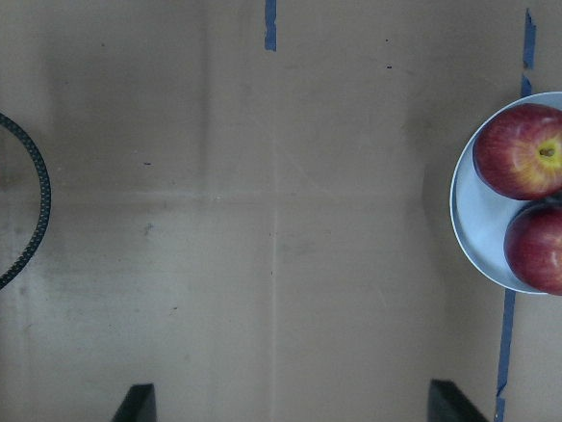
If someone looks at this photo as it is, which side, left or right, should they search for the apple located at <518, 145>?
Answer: Right
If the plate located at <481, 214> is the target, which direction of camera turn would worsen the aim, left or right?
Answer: Left
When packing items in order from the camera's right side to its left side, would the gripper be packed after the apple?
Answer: Yes
